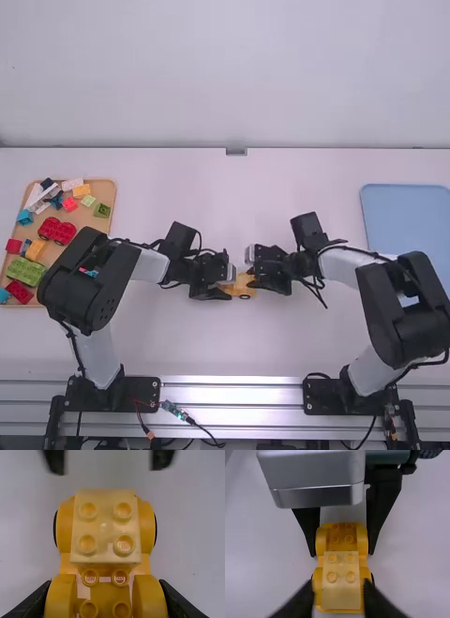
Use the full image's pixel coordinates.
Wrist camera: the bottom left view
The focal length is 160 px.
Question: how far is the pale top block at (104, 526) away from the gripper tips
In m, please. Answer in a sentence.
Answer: The straight-line distance between the gripper tips and the pale top block at (104, 526) is 0.042 m.

